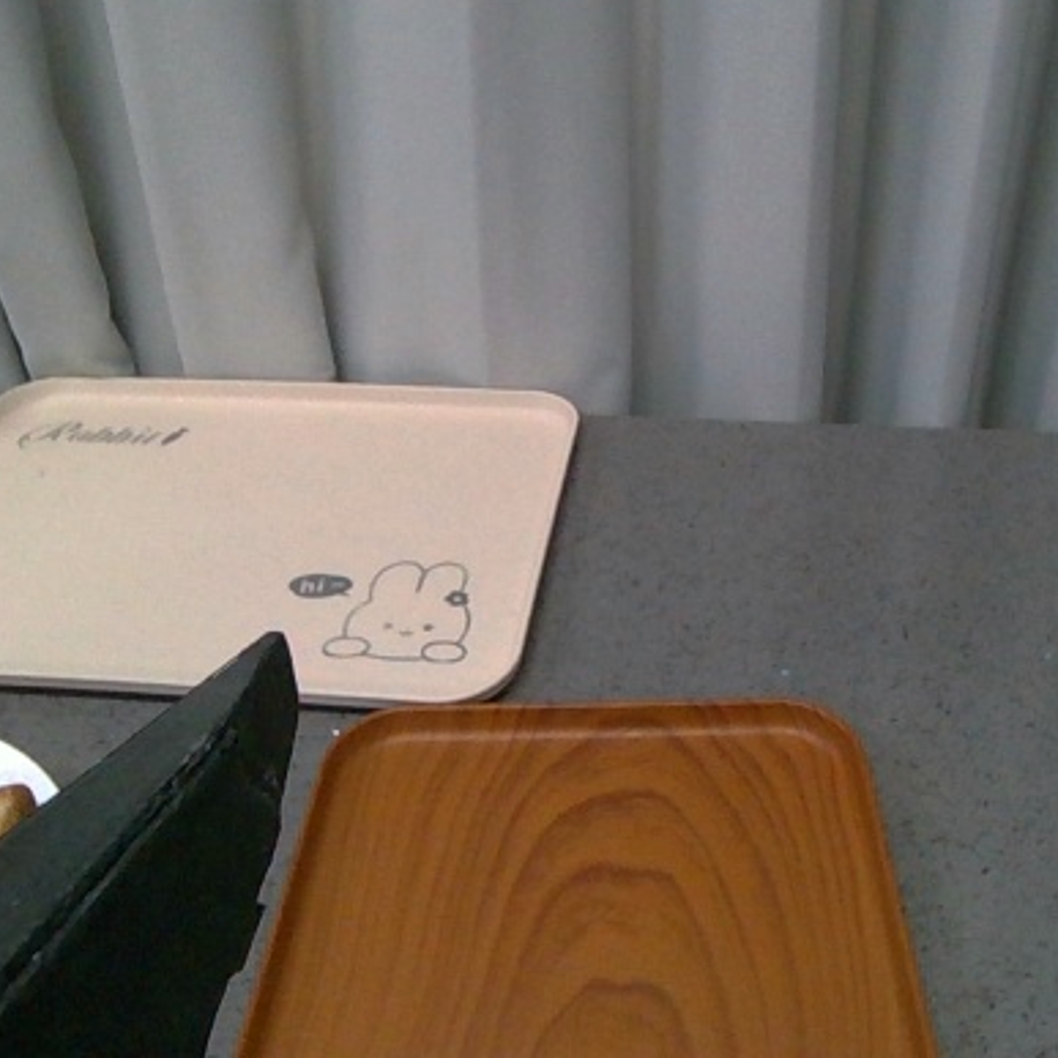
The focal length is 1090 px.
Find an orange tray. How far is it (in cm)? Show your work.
Location: (635, 878)
Endpoints: (291, 880), (892, 880)
Size in the image = 892 - 291 = 601 px
Actual size ≈ 21.9 cm
Depth = focal length × actual size / size in the image = 1090 × 21.9 / 601 = 39.7 cm
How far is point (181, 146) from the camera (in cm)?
59.9
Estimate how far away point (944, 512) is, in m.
0.60
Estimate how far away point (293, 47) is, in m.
0.60
